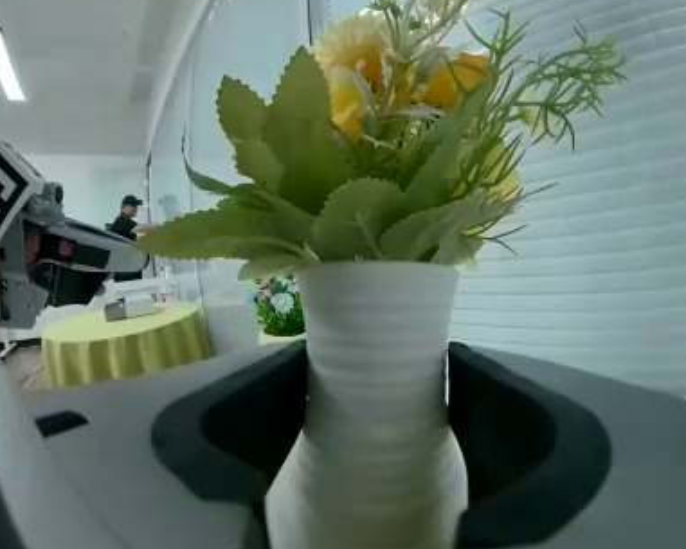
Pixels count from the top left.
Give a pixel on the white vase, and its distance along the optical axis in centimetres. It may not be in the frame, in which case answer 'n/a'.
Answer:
<371, 324>, 9 cm
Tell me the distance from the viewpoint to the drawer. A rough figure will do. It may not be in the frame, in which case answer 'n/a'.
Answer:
n/a
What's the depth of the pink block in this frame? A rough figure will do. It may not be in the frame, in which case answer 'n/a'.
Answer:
n/a
